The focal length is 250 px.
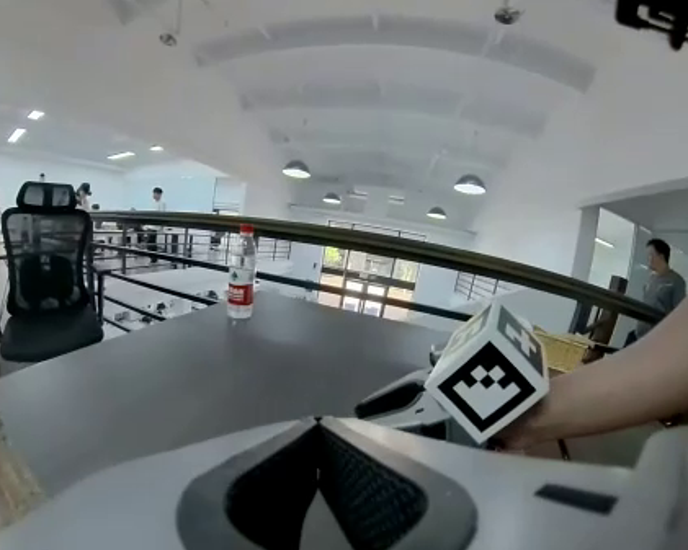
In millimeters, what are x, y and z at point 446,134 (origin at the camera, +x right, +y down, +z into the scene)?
(2063, -2780, 4453)

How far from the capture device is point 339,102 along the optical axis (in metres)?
4.14

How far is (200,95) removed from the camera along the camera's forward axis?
3284 millimetres

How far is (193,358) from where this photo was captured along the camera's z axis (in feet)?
1.12

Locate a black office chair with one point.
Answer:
(53, 270)

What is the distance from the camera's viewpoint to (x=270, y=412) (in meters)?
0.27

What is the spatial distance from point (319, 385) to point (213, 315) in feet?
1.12

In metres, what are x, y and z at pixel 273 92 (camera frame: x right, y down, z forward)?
(-1.213, -3.456, 3.940)

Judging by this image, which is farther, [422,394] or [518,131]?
[518,131]

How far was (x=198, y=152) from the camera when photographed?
12.415ft

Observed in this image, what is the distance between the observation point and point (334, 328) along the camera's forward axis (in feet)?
2.07

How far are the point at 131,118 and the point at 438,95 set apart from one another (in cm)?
462.7

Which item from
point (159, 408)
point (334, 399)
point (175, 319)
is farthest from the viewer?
point (175, 319)

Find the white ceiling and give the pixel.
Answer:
[361, 56]

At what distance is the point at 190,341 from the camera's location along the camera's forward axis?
389 mm

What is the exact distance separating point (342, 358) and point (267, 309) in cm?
30.7

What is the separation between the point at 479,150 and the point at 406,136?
1.57m

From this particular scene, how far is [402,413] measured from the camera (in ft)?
0.68

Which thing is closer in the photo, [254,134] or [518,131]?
[518,131]
